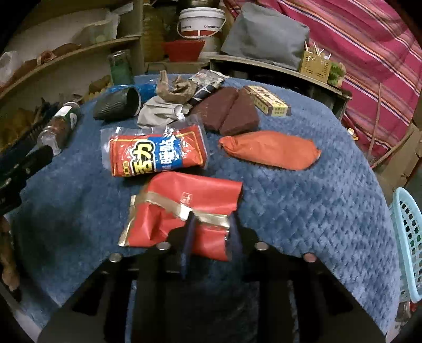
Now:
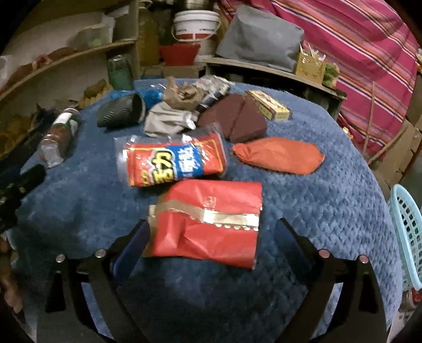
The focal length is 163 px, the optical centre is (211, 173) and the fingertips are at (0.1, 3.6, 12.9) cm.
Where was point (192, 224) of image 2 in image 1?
[166, 218]
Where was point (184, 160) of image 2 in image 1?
[164, 152]
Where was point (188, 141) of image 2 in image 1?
[170, 132]
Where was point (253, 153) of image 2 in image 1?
[241, 146]
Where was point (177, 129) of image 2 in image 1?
[167, 122]
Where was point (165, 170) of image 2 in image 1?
[145, 161]
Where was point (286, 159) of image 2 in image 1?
[277, 153]
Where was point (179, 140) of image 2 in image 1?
[161, 131]
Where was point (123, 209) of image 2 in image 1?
[106, 197]
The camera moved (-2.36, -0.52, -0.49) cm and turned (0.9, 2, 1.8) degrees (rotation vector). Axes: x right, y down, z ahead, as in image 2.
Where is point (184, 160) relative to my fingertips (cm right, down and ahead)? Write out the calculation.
Same point in image 1: (164, 152)
Lens distortion: small
With the camera's turn undone = (164, 152) rotated by (-0.9, -2, -1.8) degrees = (157, 156)
Parallax in x = 157 - 184 = -27 px
Pixels from centre = 157 - 211 = -54 px
Depth = (focal length * move right - pixels from centre * move ahead) / parallax = (163 * (-2.36) - (-54) * (-0.49)) / (-27) = (-384.68 - 26.46) / (-27) = -411.14 / (-27) = 15.2 cm
Right of the camera = (x - centre x) * depth / focal length = (184 - 211) * 15.2 / 163 = -2.5 cm
Down from the camera = (y - centre y) * depth / focal length = (160 - 173) * 15.2 / 163 = -1.2 cm
From the fingertips = (right, down, depth) - fingertips = (-2.5, -1.2, 15.2) - (0.1, 3.6, 12.9) = (-2.6, -4.8, 2.3) cm
Between the fingers? no
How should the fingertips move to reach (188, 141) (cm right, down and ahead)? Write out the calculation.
Same point in image 1: (170, 132)
Lens distortion: small
With the camera's turn undone = (170, 132) rotated by (-0.9, -2, -1.8) degrees = (163, 136)
Parallax in x = 163 - 188 = -25 px
Pixels from centre = 163 - 211 = -48 px
Depth = (focal length * move right - pixels from centre * move ahead) / parallax = (163 * (-2.36) - (-48) * (-0.49)) / (-25) = (-384.68 - 23.52) / (-25) = -408.2 / (-25) = 16.3 cm
Right of the camera = (x - centre x) * depth / focal length = (188 - 211) * 16.3 / 163 = -2.3 cm
Down from the camera = (y - centre y) * depth / focal length = (141 - 173) * 16.3 / 163 = -3.2 cm
From the fingertips = (right, down, depth) - fingertips = (-2.3, -3.2, 16.3) - (0.1, 3.6, 12.9) = (-2.4, -6.8, 3.4) cm
Between the fingers? no
